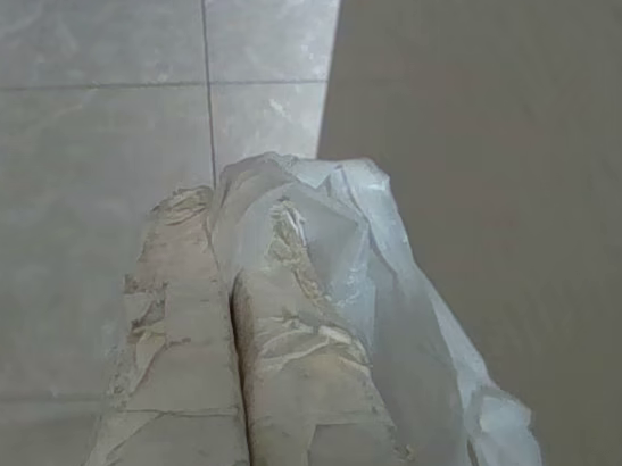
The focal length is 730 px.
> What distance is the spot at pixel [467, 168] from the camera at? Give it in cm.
Around 30.2 centimeters.
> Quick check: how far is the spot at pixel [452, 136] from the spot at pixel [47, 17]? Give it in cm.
Best guess: 123.5 centimeters.
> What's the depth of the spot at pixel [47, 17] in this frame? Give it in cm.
135.3 centimeters, roughly.
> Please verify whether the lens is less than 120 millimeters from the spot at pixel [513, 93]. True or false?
False.
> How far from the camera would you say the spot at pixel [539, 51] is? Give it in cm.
Close to 24.7 centimeters.
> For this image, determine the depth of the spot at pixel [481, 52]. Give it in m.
0.290 meters from the camera.
